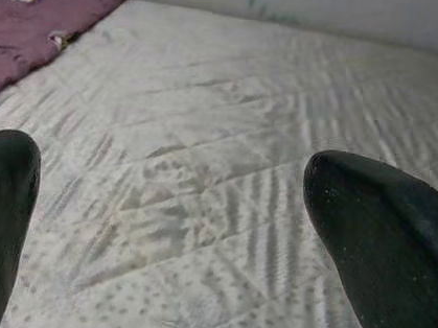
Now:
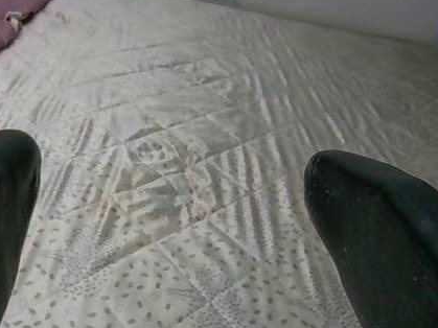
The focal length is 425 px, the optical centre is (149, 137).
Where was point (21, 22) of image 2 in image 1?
[66, 41]
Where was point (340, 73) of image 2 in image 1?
[406, 96]
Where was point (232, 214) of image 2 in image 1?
[245, 242]
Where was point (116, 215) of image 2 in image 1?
[115, 233]
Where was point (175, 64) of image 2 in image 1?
[214, 82]
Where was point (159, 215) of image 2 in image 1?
[161, 237]
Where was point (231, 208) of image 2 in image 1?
[245, 235]
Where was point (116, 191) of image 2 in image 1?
[121, 209]
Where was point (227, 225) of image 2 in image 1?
[236, 253]
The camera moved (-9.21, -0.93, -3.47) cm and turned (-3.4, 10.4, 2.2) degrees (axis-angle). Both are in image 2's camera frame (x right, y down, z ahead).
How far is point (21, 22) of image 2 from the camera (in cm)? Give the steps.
Same point in image 1: (66, 41)
Lens distortion: small
With the camera's turn undone = (66, 41) rotated by (3.4, -10.4, -2.2) degrees = (-25, 13)
Parallax in x = -25 - 21 = -46 px
Pixels from centre = -25 - 149 = -174 px
Depth = (focal length * move right - pixels from centre * move ahead) / parallax = (425 * (-9.21) - (-174) * (-3.47)) / (-46) = (-3914.25 - 603.78) / (-46) = -4518.03 / (-46) = 98.2 cm
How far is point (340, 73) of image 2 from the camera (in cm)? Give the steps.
Same point in image 1: (406, 96)
Lens distortion: small
With the camera's turn undone = (406, 96) rotated by (3.4, -10.4, -2.2) degrees = (310, 67)
Parallax in x = 310 - 340 = -30 px
Pixels from centre = 310 - 149 = 161 px
Depth = (focal length * move right - pixels from centre * move ahead) / parallax = (425 * (-9.21) - 161 * (-3.47)) / (-30) = (-3914.25 - (-558.67)) / (-30) = -3355.58 / (-30) = 111.9 cm
